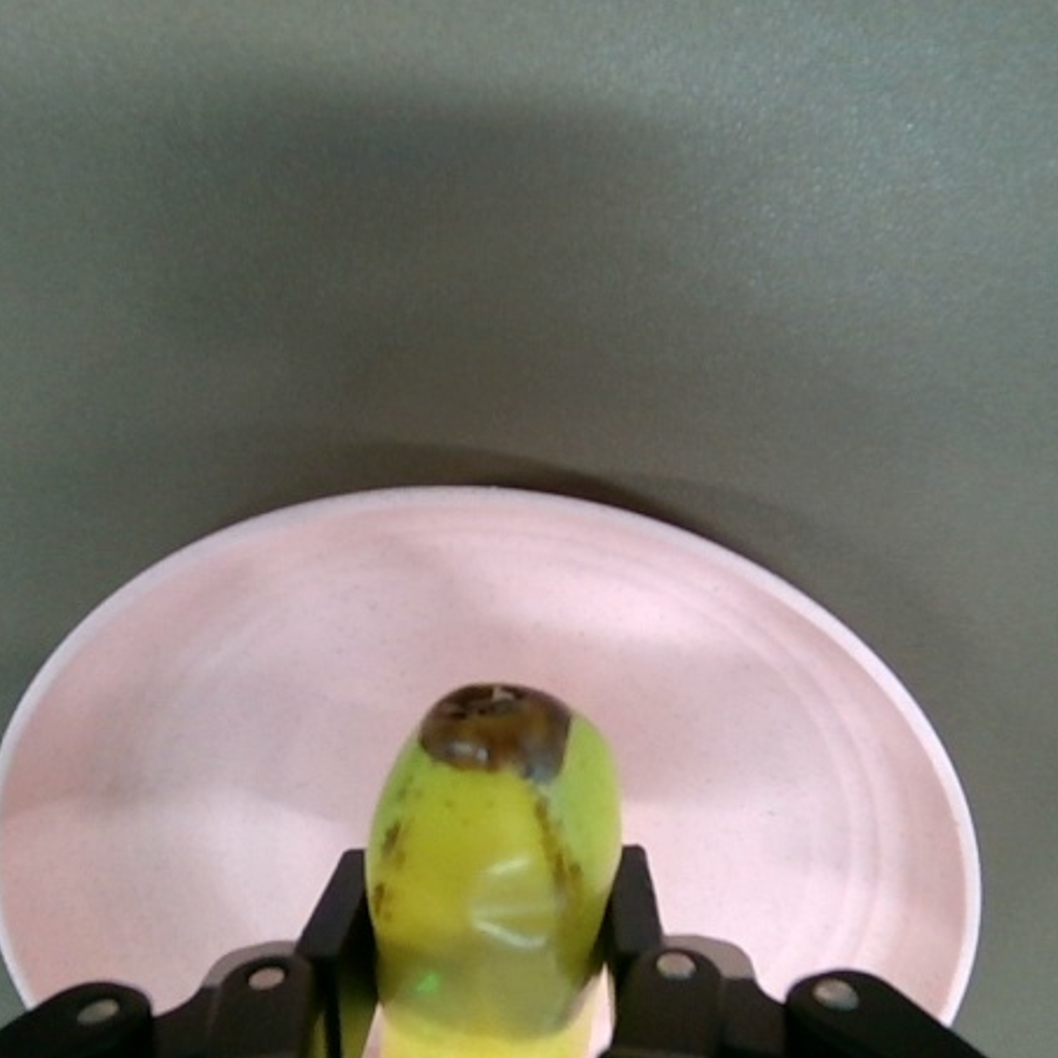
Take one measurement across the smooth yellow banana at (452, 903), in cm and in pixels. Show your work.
Actual size ≈ 3.4 cm
Endpoints: (369, 903), (606, 903)
Size in pixels = 606 − 369 = 237 px
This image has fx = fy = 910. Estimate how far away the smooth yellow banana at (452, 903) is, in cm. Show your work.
Depth = focal length × actual size ÷ size in pixels = 910 × 3.4 ÷ 237 = 13.1 cm
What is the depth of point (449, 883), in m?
0.12
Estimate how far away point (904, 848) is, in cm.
18.0
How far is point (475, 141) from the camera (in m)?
0.15
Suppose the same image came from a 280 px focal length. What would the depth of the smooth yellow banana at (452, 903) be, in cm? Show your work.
Depth = focal length × actual size ÷ size in pixels = 280 × 3.4 ÷ 237 = 4.0 cm
